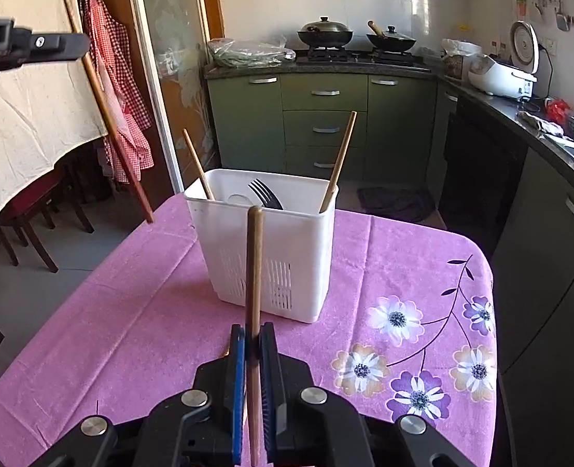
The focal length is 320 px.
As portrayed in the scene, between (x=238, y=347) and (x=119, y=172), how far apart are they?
1.30 meters

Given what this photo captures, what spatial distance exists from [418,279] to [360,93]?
4.777 ft

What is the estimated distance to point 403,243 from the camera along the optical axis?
478mm

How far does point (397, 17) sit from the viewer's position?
5.599 feet

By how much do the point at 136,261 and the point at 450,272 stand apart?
48.4 centimetres

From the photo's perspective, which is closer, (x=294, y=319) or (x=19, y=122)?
(x=294, y=319)

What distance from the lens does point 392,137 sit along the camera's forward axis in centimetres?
173.6

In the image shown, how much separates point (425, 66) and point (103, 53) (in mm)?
1717

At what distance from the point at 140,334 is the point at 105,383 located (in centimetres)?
8.0

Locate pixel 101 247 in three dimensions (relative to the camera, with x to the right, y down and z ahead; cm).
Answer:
(-109.2, 7.0, 166.4)

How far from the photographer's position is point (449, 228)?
1529mm

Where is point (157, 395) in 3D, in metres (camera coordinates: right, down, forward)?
(-0.135, 0.173, 0.291)

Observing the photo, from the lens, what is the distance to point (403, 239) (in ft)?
1.59

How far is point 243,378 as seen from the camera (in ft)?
0.30

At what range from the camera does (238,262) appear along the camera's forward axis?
336 millimetres

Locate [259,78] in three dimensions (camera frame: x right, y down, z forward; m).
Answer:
(-0.127, -0.845, 1.594)

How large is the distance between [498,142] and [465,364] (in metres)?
0.99

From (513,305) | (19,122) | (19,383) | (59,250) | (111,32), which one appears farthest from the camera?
(59,250)

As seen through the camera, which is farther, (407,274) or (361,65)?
(361,65)

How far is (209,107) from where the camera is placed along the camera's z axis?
5.767ft

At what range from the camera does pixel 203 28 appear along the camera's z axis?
5.184 feet

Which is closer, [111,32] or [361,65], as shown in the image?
[111,32]

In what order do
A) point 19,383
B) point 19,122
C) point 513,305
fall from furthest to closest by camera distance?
1. point 513,305
2. point 19,122
3. point 19,383
